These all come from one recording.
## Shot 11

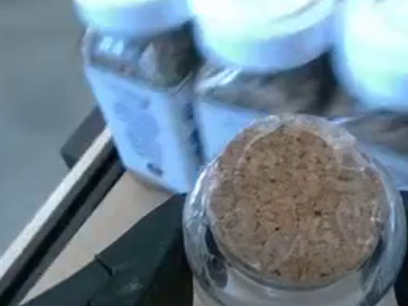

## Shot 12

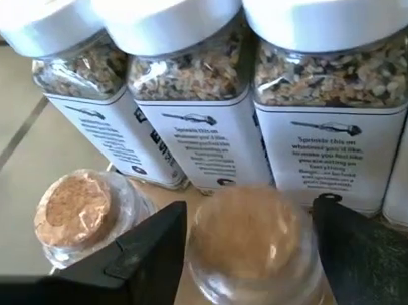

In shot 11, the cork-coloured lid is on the right.
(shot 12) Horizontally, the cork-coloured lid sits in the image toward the left.
